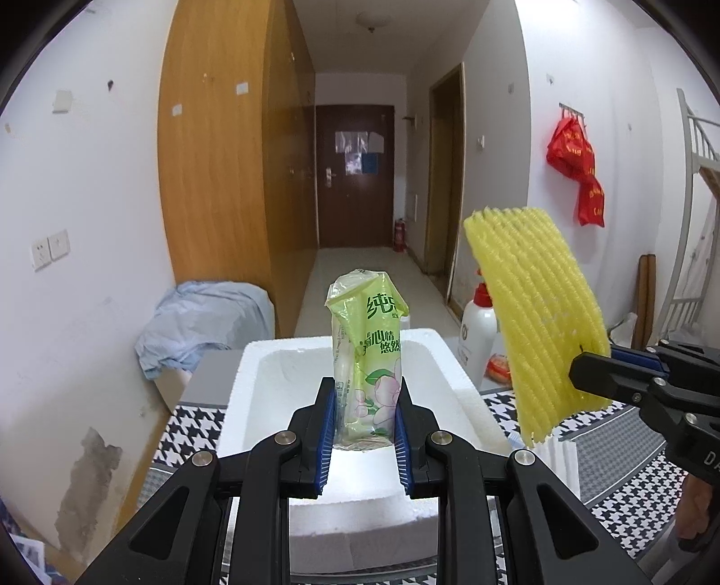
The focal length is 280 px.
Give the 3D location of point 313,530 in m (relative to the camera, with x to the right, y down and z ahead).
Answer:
(-0.023, 0.103, 0.100)

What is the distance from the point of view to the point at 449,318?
2.098m

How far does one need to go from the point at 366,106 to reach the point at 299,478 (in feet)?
13.058

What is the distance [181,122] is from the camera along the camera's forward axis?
0.891m

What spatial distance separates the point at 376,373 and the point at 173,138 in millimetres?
1529

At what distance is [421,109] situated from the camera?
2.421 m

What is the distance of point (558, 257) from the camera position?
10.9cm

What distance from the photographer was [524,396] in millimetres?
105

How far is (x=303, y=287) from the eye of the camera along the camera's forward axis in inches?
94.05

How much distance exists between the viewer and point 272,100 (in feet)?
3.550

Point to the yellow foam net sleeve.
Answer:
[535, 315]

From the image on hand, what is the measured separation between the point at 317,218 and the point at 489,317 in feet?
11.870

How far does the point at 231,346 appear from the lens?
3.244ft

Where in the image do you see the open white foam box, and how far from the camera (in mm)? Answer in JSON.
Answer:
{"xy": [252, 383], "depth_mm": 196}

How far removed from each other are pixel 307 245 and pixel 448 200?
58.17 inches

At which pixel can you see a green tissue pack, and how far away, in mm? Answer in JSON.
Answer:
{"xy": [367, 355], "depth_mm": 109}

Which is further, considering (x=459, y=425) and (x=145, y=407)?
(x=145, y=407)

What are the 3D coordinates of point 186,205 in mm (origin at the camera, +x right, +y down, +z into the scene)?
(-878, -534, 1108)

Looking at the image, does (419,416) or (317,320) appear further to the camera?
(317,320)
